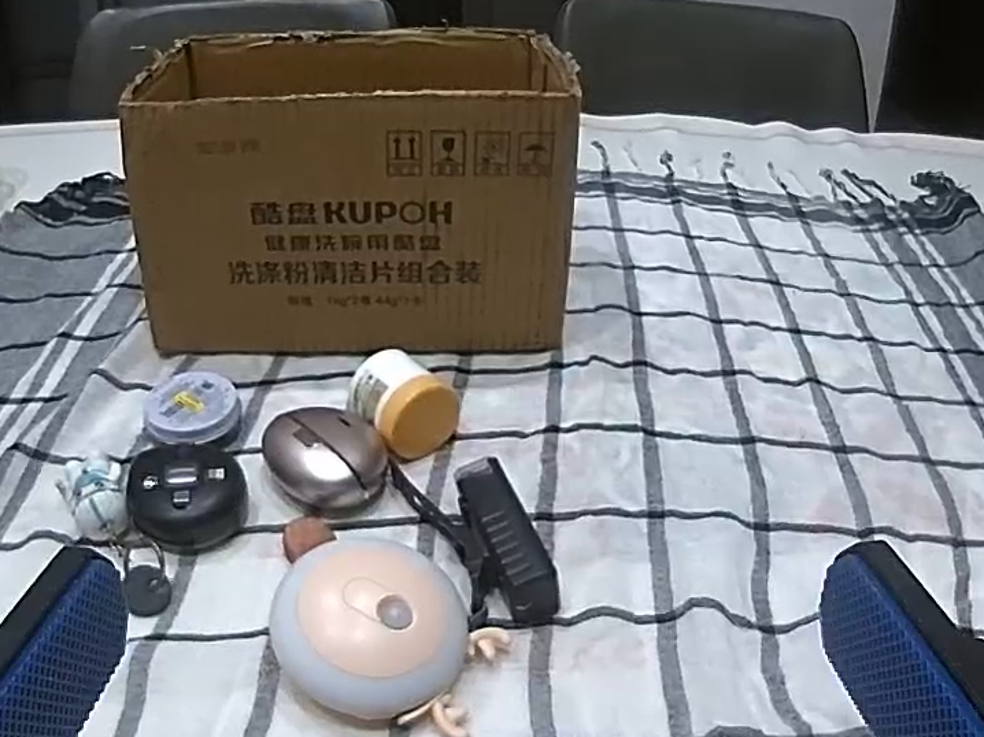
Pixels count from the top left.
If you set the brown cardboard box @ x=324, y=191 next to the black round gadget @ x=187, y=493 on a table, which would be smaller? the black round gadget
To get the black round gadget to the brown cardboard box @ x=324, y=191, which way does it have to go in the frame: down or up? up
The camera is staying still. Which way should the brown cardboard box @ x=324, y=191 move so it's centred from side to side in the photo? right
